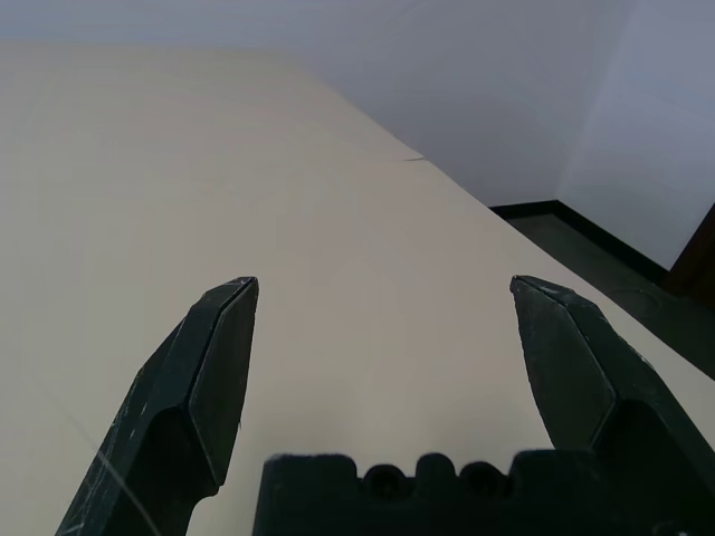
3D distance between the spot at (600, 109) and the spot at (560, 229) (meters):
0.50
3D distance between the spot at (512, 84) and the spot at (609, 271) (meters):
0.78
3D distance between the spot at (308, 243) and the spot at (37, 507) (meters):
0.21
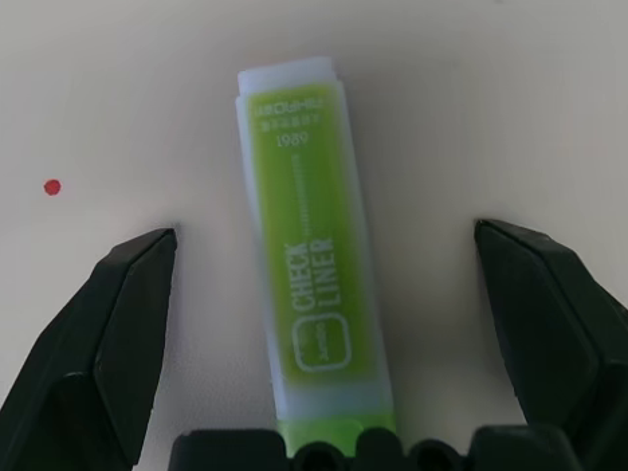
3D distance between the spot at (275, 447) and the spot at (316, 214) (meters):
0.06
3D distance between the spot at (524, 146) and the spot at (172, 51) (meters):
0.09
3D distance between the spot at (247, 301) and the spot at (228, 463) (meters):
0.06
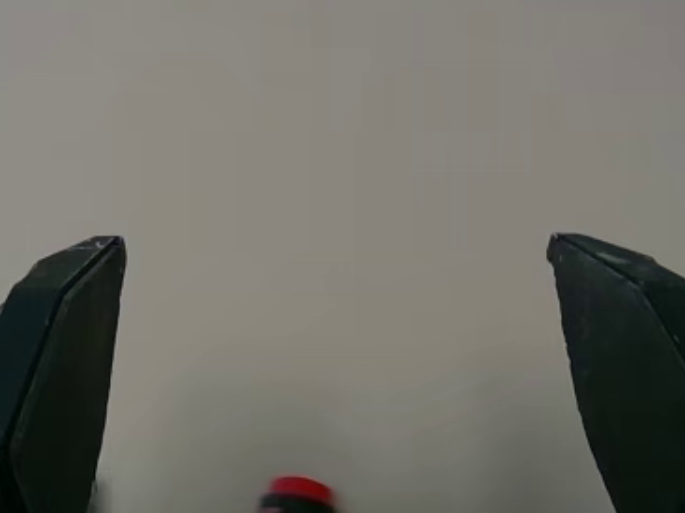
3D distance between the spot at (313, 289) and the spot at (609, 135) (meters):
0.13
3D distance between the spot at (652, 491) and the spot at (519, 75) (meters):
0.22
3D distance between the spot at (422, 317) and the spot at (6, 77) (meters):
0.18
